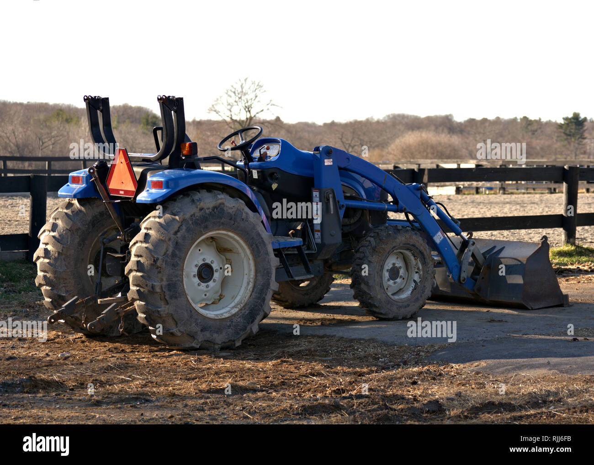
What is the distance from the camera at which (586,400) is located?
14.0ft

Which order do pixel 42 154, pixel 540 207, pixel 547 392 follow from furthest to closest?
pixel 42 154, pixel 540 207, pixel 547 392

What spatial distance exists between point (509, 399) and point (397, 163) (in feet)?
93.1

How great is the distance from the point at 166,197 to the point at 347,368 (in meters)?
1.94

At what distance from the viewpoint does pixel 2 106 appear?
196 feet

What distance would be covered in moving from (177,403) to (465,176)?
8.07 meters

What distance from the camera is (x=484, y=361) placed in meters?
5.30

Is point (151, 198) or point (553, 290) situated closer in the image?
point (151, 198)

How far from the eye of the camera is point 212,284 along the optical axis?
19.0 ft

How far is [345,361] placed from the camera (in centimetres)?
541

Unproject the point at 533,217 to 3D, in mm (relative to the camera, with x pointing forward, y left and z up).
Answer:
(11438, -3984, 251)

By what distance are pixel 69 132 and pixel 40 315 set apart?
4037 centimetres

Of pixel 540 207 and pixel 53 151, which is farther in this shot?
pixel 53 151

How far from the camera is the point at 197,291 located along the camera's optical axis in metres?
5.74

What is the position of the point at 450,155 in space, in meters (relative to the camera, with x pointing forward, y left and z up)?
(55.78, -12.62, 6.30)

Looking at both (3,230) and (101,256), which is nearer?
(101,256)

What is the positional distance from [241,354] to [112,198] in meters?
1.79

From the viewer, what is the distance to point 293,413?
4.02 m

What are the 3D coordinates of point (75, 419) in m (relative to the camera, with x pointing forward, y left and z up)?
(3.78, 1.23, -1.04)

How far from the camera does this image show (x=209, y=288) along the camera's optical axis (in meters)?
5.79

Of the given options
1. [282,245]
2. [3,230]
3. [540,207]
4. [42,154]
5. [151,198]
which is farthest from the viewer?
[42,154]

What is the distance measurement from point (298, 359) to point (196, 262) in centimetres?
118

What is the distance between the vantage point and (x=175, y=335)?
5.36 m
